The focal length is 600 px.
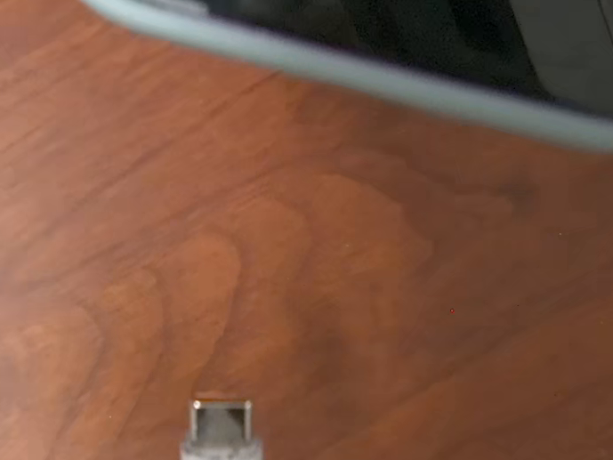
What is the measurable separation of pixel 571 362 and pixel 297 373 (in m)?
0.073

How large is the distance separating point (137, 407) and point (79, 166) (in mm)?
53

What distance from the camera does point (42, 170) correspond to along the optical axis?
0.126m

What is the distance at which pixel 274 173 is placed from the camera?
0.460 ft

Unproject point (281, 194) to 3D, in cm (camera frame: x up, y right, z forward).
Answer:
(0.8, -0.7, 14.1)

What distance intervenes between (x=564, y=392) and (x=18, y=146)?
0.483 feet

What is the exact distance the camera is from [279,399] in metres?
0.145

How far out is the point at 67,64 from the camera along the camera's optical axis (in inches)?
4.95

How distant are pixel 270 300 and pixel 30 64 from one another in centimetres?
7.3

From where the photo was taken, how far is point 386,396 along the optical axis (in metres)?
0.152

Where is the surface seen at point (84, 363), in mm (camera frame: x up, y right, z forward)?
(-29, -52, 132)

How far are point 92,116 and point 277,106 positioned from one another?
42mm

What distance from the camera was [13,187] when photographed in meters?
0.125

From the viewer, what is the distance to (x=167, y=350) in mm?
137

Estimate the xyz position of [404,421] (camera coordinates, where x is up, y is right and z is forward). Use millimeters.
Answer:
(-45, 23, 154)

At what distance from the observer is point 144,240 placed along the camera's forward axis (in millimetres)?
133

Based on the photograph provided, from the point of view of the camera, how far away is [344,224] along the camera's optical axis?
0.146 metres
